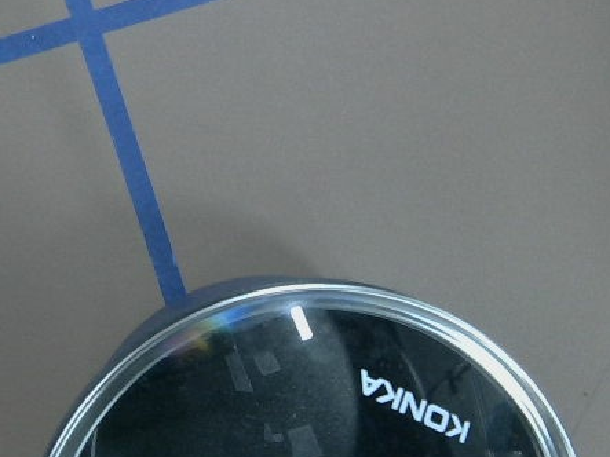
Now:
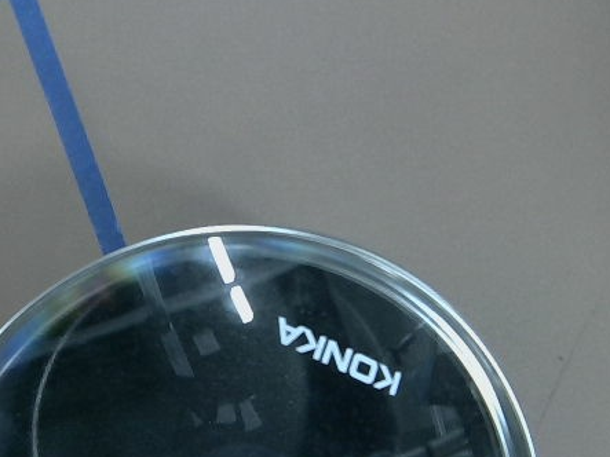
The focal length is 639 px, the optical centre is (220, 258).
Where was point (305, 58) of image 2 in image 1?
[354, 105]
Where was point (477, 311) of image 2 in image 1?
[508, 347]
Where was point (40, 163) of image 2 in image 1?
[104, 198]
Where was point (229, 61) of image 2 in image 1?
[283, 106]
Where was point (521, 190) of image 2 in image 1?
[553, 234]
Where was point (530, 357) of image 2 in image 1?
[557, 391]
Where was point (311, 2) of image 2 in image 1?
[362, 52]
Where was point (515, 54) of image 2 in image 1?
[552, 106]
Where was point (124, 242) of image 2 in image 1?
[180, 274]
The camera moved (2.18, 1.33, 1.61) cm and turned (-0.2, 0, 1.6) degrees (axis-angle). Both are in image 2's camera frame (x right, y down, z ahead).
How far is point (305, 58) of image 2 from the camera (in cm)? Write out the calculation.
In image 1: (354, 105)
Lens distortion: small
With the camera's turn undone = (354, 105) rotated by (0.2, 0, -1.6) degrees = (350, 99)
Shift in x = 350 - 305 = 45 px
Pixels from centre = 350 - 220 = 130 px
Depth = (focal length * move right - pixels from centre * move ahead) / shift = (639 * 2.18 - 130 * 1.61) / 45 = (1393.02 - 209.3) / 45 = 1183.72 / 45 = 26.3 cm
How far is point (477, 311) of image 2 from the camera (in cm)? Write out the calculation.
In image 1: (508, 347)
Lens distortion: small
With the camera's turn undone = (508, 347) rotated by (0.2, 0, -1.6) degrees = (510, 337)
Shift in x = 510 - 477 = 33 px
Pixels from centre = 510 - 220 = 290 px
Depth = (focal length * move right - pixels from centre * move ahead) / shift = (639 * 2.18 - 290 * 1.61) / 33 = (1393.02 - 466.9) / 33 = 926.12 / 33 = 28.1 cm
